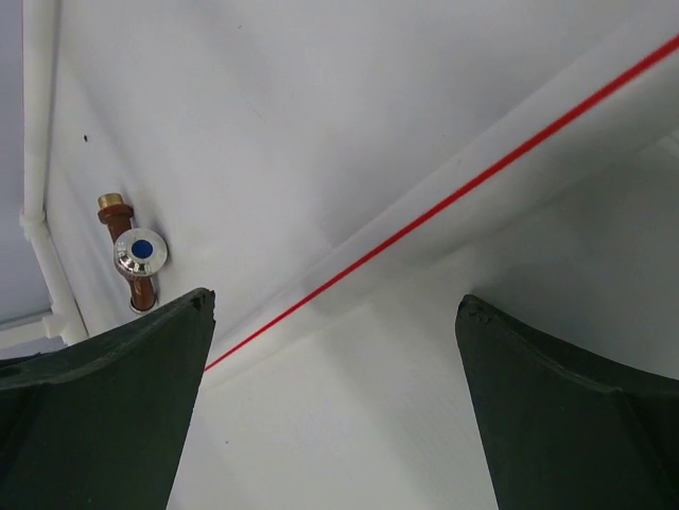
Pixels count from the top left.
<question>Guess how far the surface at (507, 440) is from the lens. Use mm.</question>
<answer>Maybe 105 millimetres.</answer>
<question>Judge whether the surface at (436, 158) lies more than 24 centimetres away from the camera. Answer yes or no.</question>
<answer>No.</answer>
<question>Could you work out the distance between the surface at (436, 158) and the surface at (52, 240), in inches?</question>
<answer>About 28.3 inches apart.</answer>
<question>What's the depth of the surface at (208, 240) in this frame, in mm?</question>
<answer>Estimated at 279 millimetres.</answer>
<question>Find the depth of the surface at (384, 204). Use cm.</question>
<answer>Around 16.6 centimetres.</answer>
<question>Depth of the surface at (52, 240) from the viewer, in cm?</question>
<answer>The depth is 66.3 centimetres.</answer>
